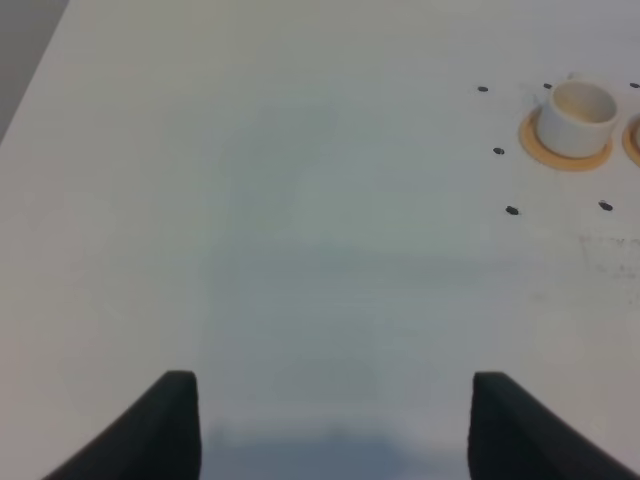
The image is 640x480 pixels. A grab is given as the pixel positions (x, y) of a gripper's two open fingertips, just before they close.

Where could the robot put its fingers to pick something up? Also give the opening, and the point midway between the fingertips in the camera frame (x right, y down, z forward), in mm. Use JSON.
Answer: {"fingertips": [[523, 116], [623, 146]], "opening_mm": 72, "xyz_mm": [180, -82, 445]}

